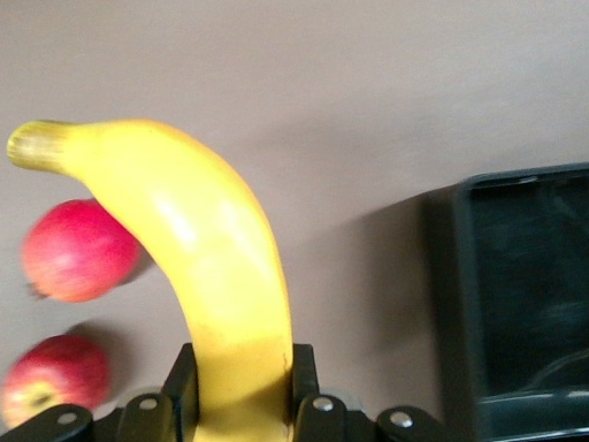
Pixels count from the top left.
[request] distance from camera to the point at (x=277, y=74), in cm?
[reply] 37 centimetres
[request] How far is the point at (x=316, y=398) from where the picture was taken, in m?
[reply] 0.12 metres
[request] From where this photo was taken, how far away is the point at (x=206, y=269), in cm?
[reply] 13 centimetres
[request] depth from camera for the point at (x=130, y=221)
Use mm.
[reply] 137 millimetres
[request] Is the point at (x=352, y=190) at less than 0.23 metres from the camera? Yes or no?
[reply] no
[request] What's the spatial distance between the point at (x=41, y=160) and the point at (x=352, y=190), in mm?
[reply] 267 millimetres
